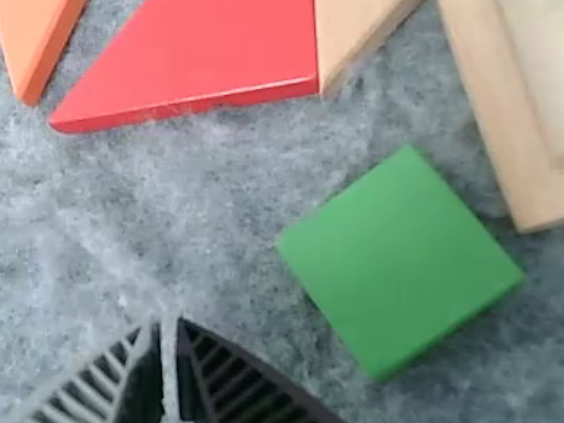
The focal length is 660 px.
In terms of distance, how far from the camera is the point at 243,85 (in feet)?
0.487

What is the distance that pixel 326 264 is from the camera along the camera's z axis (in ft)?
0.431

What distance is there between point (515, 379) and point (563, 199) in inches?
1.41

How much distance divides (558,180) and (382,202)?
31 millimetres

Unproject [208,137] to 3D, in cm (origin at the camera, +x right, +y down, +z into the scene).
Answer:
(-1.7, -1.7, 15.4)

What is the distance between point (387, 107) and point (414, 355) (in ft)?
0.173

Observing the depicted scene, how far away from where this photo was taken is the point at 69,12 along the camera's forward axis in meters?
0.165

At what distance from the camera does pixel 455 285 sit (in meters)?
0.126

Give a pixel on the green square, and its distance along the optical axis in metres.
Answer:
(401, 258), 0.129 metres

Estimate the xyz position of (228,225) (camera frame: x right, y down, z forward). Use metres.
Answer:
(-0.012, 0.003, 0.150)

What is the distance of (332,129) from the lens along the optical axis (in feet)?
0.481

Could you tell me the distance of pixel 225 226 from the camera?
0.150 metres

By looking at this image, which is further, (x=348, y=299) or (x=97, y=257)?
(x=97, y=257)

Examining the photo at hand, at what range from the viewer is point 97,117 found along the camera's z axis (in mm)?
155

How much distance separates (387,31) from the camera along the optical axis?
144mm

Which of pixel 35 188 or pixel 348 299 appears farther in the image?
pixel 35 188

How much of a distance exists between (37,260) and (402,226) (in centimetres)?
9.1
